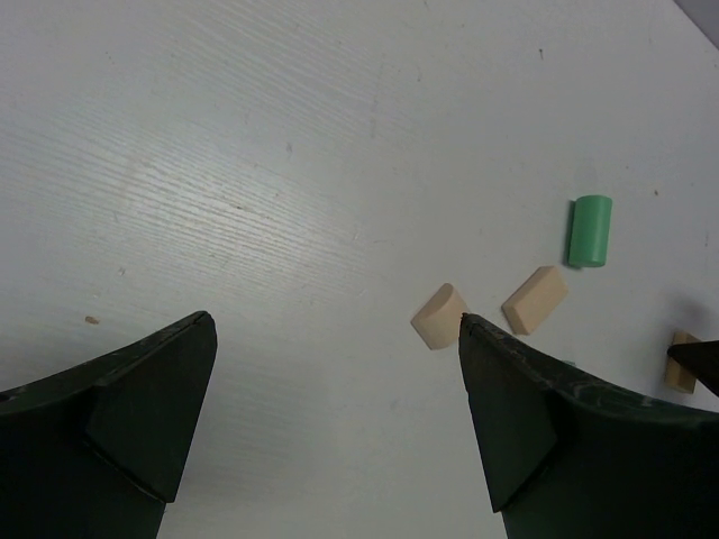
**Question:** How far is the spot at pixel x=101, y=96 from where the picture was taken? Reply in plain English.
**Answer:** About 23.4 cm.

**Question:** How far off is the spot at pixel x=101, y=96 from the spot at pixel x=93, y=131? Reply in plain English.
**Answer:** That's roughly 2.0 cm.

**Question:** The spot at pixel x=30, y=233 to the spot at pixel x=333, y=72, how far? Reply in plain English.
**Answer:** Estimated: 20.3 cm.

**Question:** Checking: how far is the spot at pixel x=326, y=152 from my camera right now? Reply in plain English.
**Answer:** Somewhere near 29.3 cm.

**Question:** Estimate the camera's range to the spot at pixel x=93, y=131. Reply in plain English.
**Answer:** Its depth is about 23.3 cm.

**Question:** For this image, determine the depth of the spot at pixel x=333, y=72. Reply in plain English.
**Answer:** Roughly 29.5 cm.

